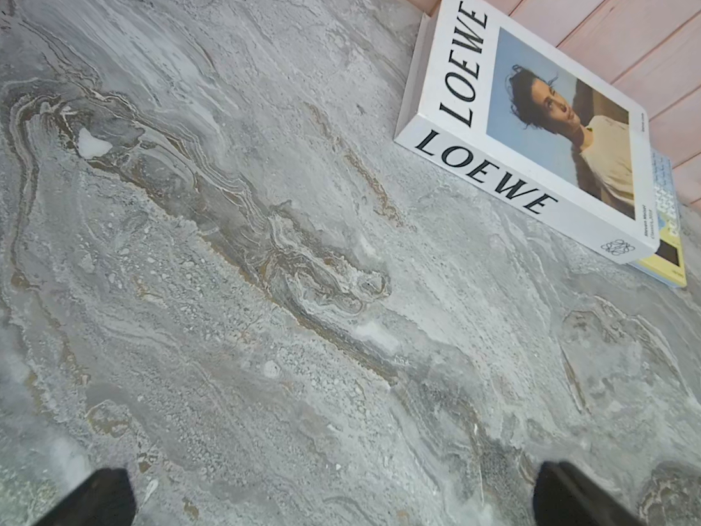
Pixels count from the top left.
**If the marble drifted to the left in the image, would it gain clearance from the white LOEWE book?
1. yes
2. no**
1. yes

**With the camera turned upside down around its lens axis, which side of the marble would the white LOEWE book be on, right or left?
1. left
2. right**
1. left

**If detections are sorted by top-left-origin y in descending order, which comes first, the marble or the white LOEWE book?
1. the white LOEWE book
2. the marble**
2. the marble

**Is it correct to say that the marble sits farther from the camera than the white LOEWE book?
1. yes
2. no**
2. no

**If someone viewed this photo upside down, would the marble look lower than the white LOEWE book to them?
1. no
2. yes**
1. no

